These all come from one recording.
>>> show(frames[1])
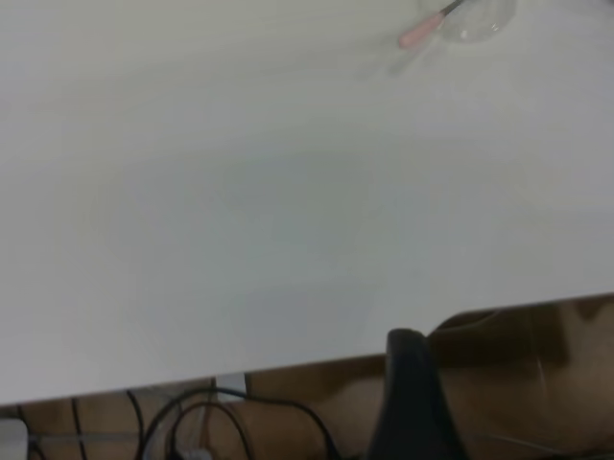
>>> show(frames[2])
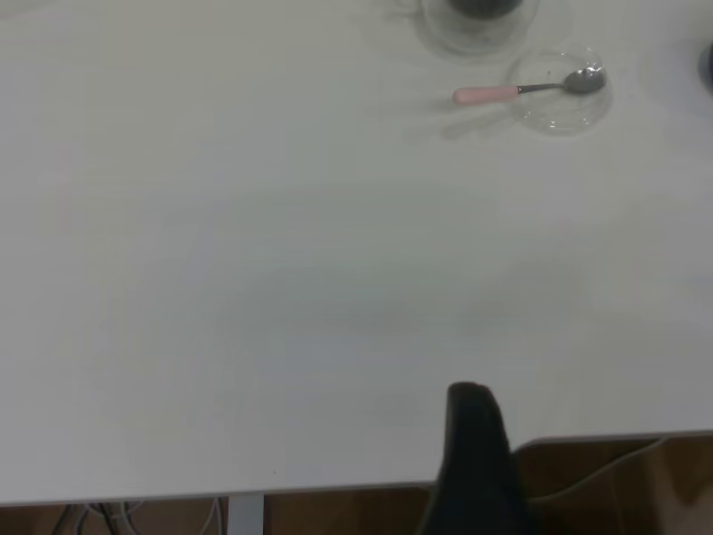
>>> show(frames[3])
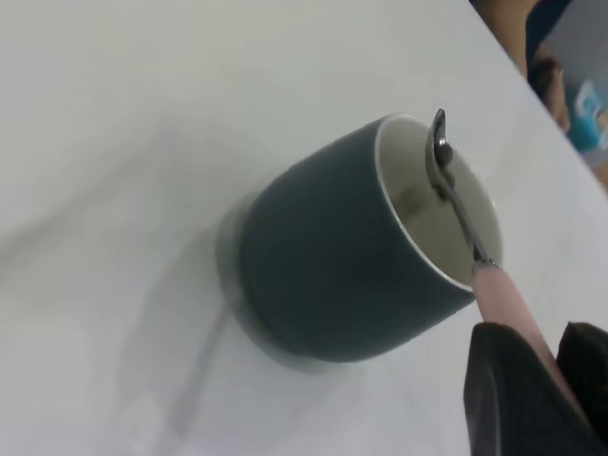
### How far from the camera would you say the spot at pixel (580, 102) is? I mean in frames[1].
51.9cm

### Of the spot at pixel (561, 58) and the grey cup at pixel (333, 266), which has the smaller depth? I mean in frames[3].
The grey cup at pixel (333, 266)

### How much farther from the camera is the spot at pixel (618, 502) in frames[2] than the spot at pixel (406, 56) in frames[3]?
57.3cm

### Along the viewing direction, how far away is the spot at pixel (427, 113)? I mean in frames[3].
47.6cm

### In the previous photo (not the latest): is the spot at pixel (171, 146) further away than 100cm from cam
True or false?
False

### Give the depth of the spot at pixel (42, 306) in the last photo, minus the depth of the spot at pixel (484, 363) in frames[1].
-94.1cm

